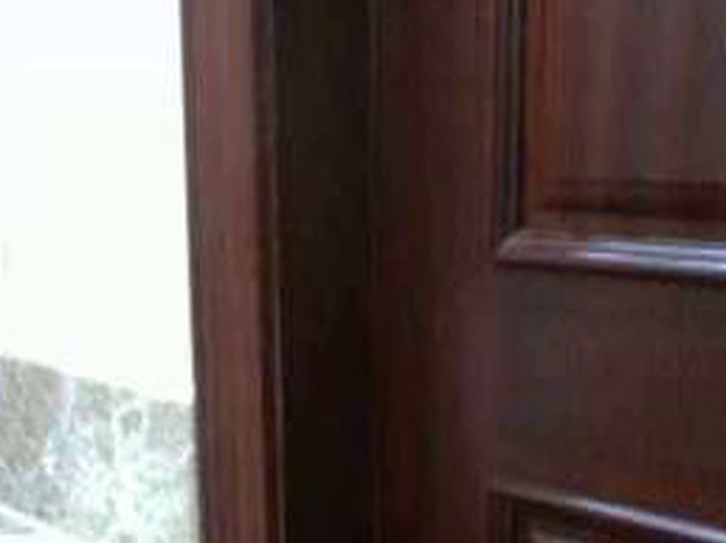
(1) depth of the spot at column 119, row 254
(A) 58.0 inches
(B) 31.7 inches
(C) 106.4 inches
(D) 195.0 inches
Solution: B
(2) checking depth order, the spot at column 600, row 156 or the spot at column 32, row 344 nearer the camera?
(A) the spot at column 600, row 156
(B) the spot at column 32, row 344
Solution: A
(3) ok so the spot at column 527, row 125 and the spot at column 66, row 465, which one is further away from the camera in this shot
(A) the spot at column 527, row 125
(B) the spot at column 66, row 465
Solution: B
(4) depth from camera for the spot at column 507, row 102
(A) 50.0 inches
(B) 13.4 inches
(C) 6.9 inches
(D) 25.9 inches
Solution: D
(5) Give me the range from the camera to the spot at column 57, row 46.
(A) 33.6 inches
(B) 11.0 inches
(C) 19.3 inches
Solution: A
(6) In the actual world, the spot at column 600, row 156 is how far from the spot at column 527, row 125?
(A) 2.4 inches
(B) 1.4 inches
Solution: A
